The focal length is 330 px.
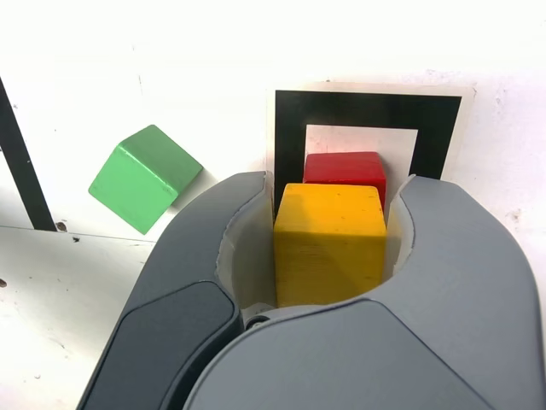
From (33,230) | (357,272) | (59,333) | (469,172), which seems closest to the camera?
(357,272)

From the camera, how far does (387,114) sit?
0.181 metres

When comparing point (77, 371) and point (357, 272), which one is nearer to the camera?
point (357, 272)

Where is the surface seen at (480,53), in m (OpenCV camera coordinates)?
(0.103, -0.074, 0.161)

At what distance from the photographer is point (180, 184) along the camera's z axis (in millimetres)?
184

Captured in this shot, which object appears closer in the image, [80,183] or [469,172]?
[469,172]

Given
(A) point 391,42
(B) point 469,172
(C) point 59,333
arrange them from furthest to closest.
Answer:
1. (C) point 59,333
2. (B) point 469,172
3. (A) point 391,42

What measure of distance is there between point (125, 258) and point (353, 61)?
0.695 feet

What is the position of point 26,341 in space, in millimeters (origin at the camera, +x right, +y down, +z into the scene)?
(-244, 136, 331)

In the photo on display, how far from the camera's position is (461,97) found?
0.171 meters

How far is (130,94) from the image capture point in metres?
0.196

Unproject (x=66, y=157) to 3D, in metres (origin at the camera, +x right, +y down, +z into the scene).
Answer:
(-0.137, -0.032, 0.223)

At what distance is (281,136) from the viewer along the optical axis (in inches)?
7.66

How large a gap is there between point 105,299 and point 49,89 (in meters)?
0.173

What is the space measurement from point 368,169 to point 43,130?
206mm

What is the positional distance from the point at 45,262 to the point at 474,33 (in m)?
0.333

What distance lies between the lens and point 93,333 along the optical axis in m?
0.308

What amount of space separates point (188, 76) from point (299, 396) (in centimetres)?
17.7

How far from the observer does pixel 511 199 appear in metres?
0.192

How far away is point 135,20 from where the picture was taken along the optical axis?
0.580 feet

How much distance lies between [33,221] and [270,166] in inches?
7.59

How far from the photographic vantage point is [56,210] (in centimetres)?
24.6
